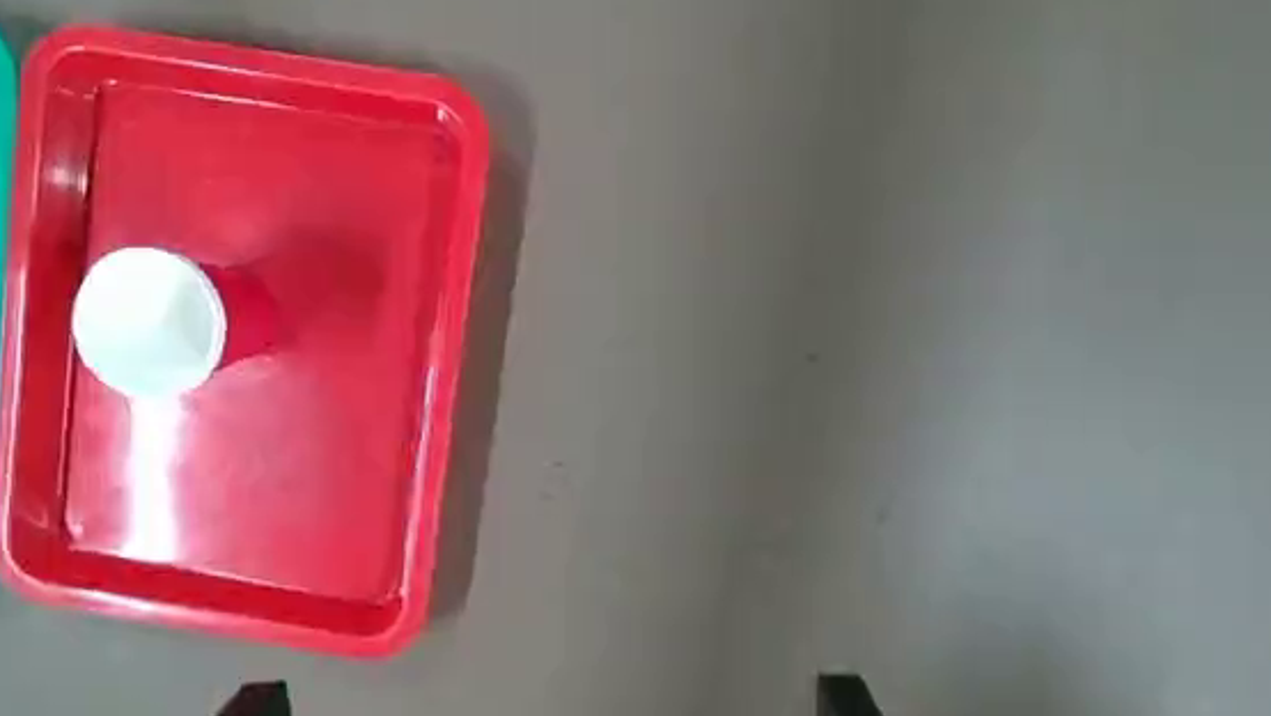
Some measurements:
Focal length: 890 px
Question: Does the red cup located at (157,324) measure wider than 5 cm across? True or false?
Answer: True.

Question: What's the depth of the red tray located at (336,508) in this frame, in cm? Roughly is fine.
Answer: Around 54 cm.

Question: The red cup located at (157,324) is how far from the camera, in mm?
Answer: Around 420 mm.

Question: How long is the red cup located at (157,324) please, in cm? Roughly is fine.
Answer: Around 11 cm.

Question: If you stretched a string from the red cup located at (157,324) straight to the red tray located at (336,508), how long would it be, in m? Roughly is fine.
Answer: Around 0.17 m.

